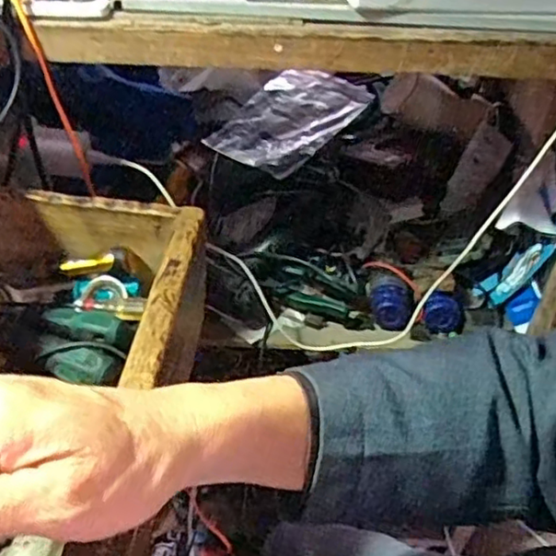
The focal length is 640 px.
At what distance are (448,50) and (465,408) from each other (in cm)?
29.5

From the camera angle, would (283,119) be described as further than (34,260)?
Yes

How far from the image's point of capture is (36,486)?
22.6 centimetres

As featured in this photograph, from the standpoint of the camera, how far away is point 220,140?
33.67 inches

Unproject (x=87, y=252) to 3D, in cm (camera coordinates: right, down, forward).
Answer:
(-14.7, -2.0, 48.4)

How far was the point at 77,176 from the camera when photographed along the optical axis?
0.580m

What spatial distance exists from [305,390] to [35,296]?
0.886 feet

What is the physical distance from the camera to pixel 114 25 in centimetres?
48.6

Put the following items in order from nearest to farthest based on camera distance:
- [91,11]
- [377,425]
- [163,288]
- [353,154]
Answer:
1. [377,425]
2. [163,288]
3. [91,11]
4. [353,154]

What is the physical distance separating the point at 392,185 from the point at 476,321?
201 mm

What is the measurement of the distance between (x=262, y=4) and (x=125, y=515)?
40.5 centimetres

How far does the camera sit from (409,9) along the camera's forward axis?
1.630 feet

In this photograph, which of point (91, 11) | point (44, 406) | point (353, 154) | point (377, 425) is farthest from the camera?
point (353, 154)

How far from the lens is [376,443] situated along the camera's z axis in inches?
12.74

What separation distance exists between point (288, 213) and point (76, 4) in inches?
16.14

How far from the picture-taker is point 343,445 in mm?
319

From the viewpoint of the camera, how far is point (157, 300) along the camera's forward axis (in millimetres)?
394

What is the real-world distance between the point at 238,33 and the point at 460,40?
17.6 centimetres

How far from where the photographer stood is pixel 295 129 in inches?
34.21

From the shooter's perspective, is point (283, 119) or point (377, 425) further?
point (283, 119)

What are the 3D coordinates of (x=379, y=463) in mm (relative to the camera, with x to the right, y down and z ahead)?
(50, 92, 328)

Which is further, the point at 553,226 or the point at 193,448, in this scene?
the point at 553,226

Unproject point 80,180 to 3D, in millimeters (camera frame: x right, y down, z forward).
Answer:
(-187, -92, 589)
